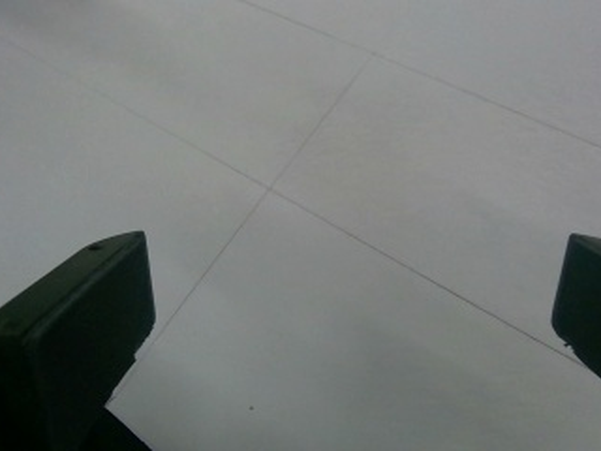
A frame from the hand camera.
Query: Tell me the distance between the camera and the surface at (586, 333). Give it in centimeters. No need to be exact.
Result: 8
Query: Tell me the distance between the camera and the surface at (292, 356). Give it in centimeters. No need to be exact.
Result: 16
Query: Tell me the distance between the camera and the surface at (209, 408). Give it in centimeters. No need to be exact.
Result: 15
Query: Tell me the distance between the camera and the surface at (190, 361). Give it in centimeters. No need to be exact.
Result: 16
